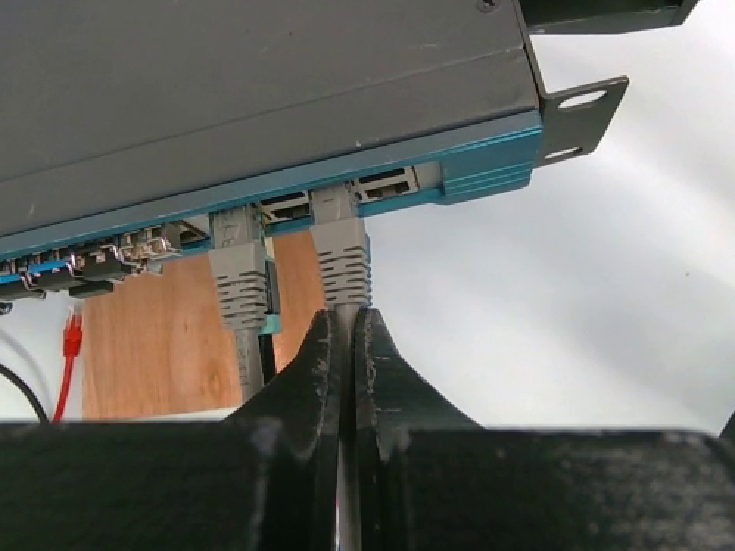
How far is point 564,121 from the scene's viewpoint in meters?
0.144

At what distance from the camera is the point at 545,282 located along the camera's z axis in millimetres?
434

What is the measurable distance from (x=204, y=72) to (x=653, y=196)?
385 mm

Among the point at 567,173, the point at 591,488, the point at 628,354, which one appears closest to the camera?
the point at 591,488

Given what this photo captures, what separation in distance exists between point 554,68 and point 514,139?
14.77 inches

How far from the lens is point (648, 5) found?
0.179 m

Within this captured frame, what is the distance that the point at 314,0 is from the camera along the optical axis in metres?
0.150

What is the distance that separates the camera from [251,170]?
0.143 m

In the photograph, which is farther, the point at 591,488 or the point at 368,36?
the point at 368,36

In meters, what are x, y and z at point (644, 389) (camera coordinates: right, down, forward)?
(0.195, 0.080, 0.410)

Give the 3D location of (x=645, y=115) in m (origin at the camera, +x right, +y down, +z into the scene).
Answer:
(0.218, -0.126, 0.448)

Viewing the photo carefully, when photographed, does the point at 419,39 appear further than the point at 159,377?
No

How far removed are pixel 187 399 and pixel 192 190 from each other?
1.105 ft

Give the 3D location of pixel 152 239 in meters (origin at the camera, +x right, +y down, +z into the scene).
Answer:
(-0.058, -0.010, 0.154)

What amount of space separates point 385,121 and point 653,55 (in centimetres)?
41.3

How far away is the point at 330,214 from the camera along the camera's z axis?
0.497ft

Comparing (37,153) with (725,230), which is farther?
(725,230)

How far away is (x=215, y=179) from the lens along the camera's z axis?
14.5cm

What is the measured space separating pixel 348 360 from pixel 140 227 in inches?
2.82

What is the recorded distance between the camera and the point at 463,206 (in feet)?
1.490

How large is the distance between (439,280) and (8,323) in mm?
373

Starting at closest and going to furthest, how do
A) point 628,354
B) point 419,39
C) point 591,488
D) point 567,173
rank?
point 591,488, point 419,39, point 628,354, point 567,173

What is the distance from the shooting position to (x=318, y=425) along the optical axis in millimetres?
77
